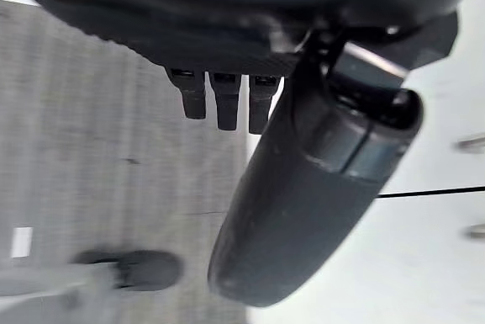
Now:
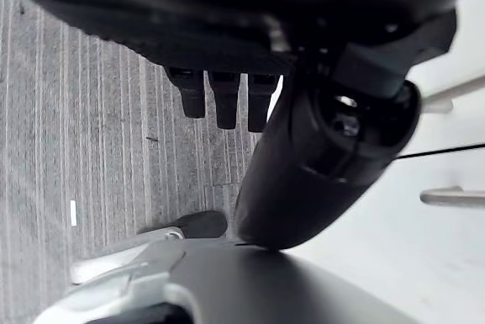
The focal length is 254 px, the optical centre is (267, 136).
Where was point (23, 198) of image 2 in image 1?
out of view
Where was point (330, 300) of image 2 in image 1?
out of view
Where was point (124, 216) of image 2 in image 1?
[82, 248]
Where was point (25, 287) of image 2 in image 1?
out of view
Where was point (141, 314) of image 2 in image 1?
out of view
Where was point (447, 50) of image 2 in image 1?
on the gripper
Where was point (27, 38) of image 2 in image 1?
[3, 41]
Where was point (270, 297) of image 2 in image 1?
out of view
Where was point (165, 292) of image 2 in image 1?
out of view
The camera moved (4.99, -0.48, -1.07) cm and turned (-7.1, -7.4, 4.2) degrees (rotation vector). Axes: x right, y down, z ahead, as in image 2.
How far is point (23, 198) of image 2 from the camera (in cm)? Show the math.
In image 1: out of view, so can't triangulate
Depth by eye ≈ 54.1 cm
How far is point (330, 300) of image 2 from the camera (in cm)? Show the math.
In image 1: out of view, so can't triangulate
Depth by eye ≈ 7.8 cm
